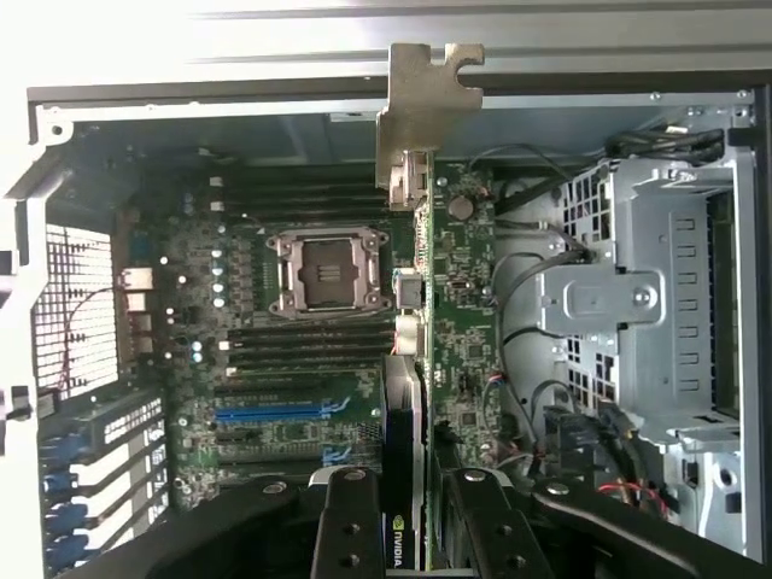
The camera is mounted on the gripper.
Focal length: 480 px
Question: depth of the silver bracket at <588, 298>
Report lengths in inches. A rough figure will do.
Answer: ~13 inches.

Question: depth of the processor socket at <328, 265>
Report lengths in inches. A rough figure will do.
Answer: ~16 inches.

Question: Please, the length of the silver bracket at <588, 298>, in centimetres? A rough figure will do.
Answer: ~8 centimetres.

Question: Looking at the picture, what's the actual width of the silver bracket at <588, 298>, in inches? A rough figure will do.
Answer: ~2 inches.

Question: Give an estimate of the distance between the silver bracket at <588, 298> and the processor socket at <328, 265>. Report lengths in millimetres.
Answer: ~203 millimetres.

